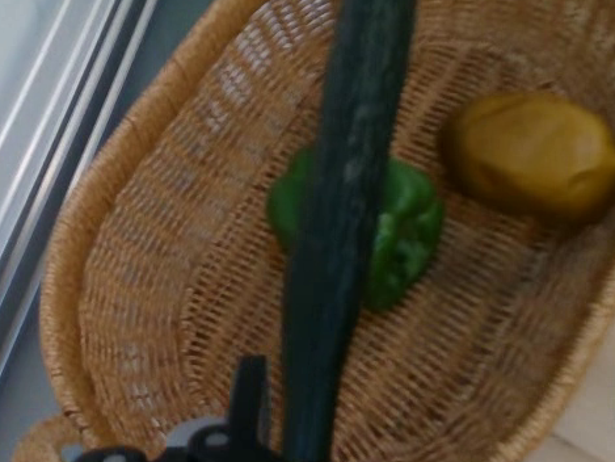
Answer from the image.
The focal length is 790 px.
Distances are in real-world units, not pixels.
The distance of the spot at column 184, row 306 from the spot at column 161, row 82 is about 0.123 m.
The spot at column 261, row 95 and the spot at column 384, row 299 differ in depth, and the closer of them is the spot at column 384, row 299.
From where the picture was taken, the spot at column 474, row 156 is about 0.375 m away.
